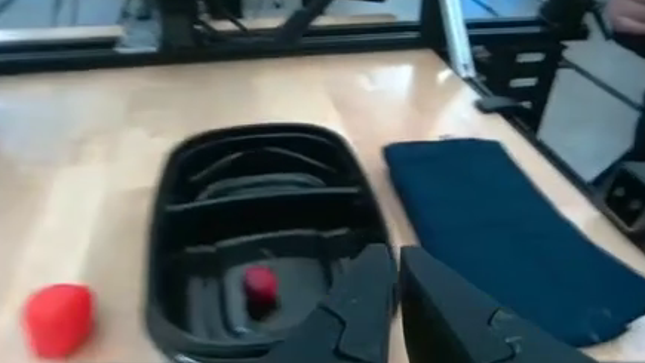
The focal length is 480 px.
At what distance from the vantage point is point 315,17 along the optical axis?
0.675m

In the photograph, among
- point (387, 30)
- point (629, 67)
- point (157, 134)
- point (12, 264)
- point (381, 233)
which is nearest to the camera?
point (381, 233)

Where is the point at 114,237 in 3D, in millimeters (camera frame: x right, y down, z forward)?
(-162, 44, 385)

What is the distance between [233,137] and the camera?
1.382 ft

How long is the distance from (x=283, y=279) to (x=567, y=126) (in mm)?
2278

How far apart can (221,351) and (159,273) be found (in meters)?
0.080

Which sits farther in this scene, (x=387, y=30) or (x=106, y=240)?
(x=387, y=30)

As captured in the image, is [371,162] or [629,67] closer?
[371,162]

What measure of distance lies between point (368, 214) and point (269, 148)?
126mm

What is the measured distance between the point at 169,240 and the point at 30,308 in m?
0.088

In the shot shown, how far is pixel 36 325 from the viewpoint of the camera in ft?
0.944

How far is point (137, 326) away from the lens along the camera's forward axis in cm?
31.5

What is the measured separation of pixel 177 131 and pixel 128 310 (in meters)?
0.242

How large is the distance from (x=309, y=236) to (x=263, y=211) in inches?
1.60

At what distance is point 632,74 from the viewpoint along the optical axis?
9.287 feet

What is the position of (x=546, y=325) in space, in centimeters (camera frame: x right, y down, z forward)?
(14.1, 9.0, 29.1)

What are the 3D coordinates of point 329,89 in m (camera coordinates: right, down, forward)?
(0.010, -0.116, 0.609)

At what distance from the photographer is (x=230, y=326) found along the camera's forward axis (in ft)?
1.019

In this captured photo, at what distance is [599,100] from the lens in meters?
2.513

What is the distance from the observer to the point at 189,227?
35.7cm

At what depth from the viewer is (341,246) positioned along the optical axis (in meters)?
0.365

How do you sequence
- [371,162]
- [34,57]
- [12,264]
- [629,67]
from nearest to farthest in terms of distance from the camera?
[12,264] → [371,162] → [34,57] → [629,67]

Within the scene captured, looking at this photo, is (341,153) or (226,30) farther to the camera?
(226,30)
